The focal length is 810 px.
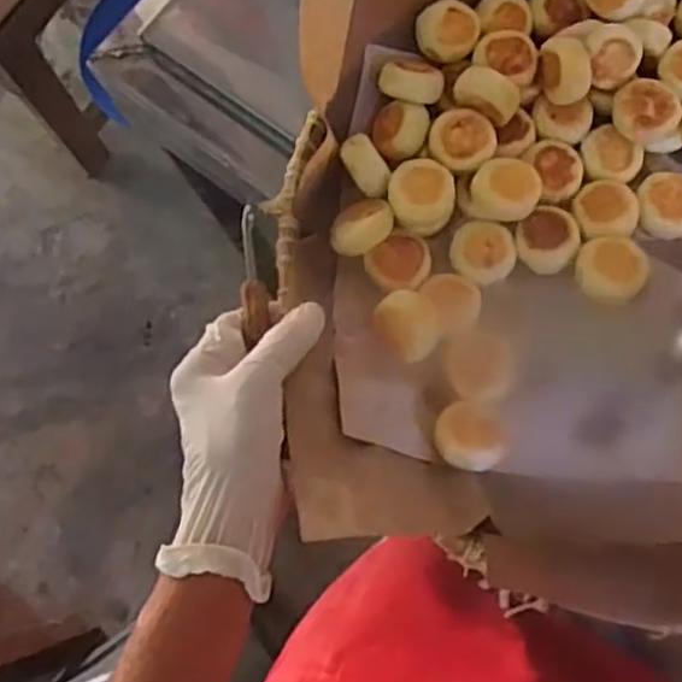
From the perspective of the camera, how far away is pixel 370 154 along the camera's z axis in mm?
480

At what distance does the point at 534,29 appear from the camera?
513 millimetres

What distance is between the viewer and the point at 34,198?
1.38 m

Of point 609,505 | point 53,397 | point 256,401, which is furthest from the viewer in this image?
point 53,397

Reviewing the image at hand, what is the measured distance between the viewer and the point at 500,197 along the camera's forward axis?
464 mm

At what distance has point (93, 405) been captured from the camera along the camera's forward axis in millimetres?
1389

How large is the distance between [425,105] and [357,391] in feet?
0.60

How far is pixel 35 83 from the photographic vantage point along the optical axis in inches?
45.35

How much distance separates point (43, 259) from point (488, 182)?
1.07 meters

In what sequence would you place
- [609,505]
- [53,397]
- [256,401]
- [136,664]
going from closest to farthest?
[136,664] < [256,401] < [609,505] < [53,397]

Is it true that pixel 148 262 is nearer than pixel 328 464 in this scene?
No

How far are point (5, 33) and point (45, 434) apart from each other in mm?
642

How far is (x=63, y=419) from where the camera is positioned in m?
1.38

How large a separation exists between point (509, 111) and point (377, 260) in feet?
0.41

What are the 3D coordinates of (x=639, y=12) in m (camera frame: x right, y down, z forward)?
(0.196, -0.215, 0.495)

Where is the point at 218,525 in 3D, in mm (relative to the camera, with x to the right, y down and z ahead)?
(-56, 85, 398)

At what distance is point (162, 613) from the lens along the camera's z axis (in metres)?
0.39

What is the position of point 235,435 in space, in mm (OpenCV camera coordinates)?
(-51, 45, 409)

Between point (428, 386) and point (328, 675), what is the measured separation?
8.01 inches

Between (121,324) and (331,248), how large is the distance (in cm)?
96.3

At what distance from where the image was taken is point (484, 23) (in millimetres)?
500

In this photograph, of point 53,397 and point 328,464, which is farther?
point 53,397

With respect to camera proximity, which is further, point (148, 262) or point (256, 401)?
point (148, 262)
